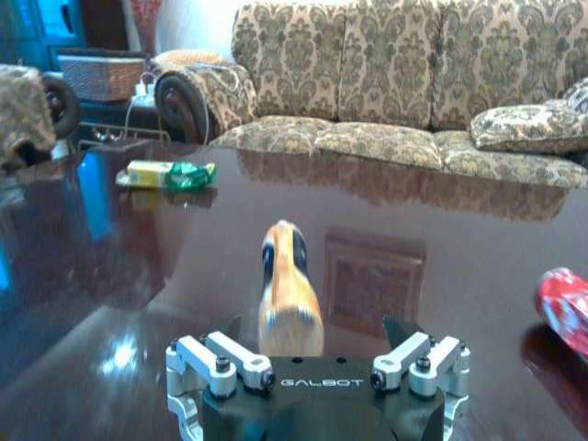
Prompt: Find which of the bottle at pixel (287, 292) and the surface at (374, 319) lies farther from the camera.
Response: The surface at (374, 319), it's more distant.

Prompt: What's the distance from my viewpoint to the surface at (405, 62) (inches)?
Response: 66.5in from the camera.

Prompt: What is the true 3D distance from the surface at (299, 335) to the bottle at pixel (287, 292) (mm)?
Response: Just about 34mm.

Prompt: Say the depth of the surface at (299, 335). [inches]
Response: Roughly 10.6in.

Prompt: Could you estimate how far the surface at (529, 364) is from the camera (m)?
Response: Looks like 0.328m.

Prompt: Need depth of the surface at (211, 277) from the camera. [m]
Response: Roughly 0.445m from the viewpoint.

